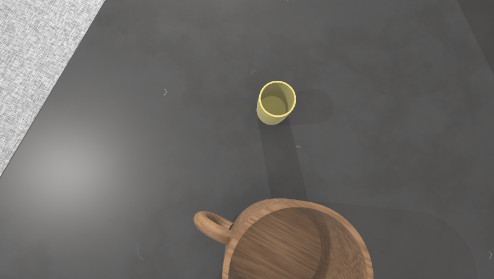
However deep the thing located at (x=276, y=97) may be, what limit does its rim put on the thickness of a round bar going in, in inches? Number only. 1
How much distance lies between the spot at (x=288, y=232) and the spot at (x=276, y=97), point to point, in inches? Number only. 5
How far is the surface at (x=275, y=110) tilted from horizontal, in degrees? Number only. 0
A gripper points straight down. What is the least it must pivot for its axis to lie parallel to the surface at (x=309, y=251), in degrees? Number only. 90
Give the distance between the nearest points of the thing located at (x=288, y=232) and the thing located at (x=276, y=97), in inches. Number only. 3
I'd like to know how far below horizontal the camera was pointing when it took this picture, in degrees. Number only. 82
